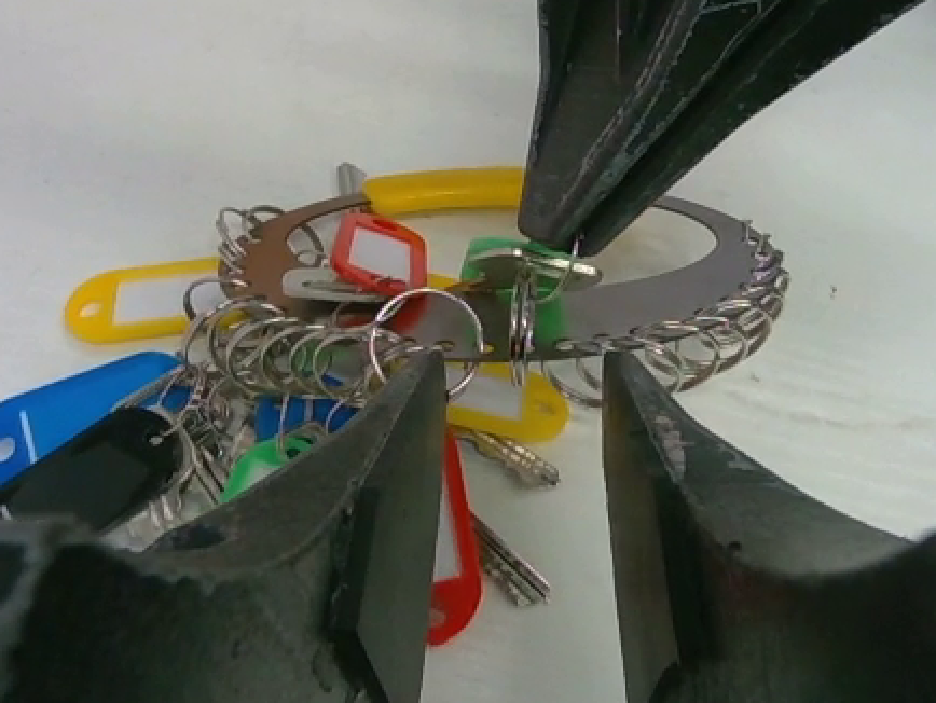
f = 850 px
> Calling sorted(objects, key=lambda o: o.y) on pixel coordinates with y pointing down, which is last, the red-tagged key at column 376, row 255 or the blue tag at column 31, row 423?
the blue tag
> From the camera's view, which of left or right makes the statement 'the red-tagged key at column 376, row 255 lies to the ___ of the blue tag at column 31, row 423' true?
right
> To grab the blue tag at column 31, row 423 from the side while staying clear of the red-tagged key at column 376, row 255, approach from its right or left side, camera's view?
left
